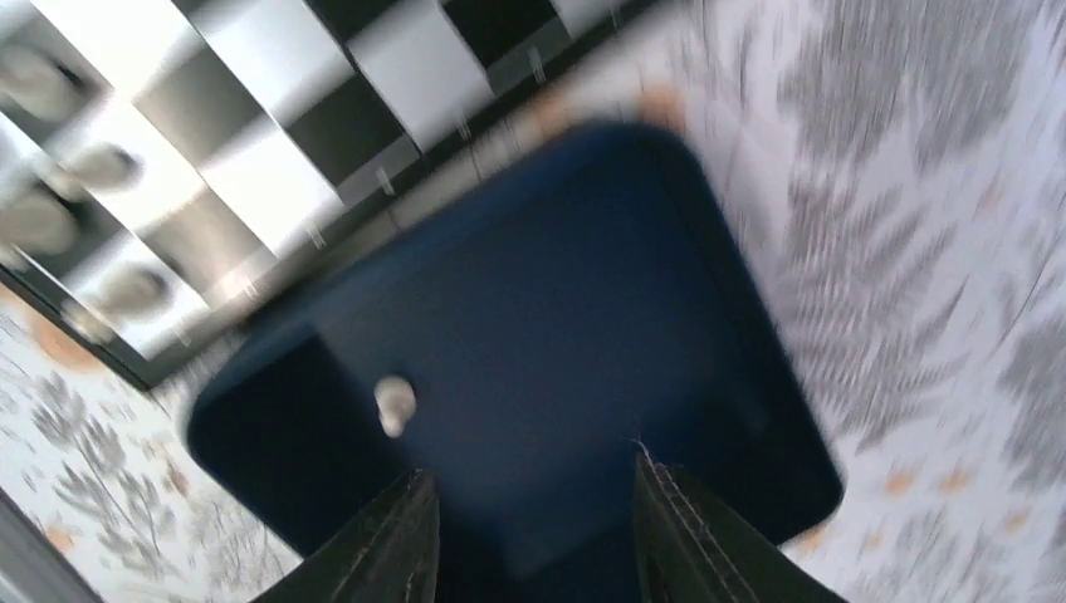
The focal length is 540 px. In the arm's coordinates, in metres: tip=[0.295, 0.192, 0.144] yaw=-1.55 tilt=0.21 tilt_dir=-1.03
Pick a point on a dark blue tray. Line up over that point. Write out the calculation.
Dark blue tray: pixel (566, 325)
Going straight down, the gripper lands at: (490, 282)
Offset right in the image ≈ 0.032 m
Offset up in the image ≈ -0.022 m
Image right, in the arm's axes = (cos(yaw), sin(yaw)) = (cos(-1.55), sin(-1.55)) = (0.021, -1.000)
Image up, in the arm's axes = (-sin(yaw), cos(yaw)) = (1.000, 0.021)
Move = offset right * image right + offset up * image up = 0.032 * (0.021, -1.000) + (-0.022) * (1.000, 0.021) = (-0.021, -0.032) m
Goal = tip + move = (0.295, 0.192) + (-0.021, -0.032) = (0.274, 0.160) m
Distance to move = sqrt((-0.021)^2 + (-0.032)^2) = 0.038 m
Lined up to begin with (within 0.02 m)? 0.038 >= 0.02, so no
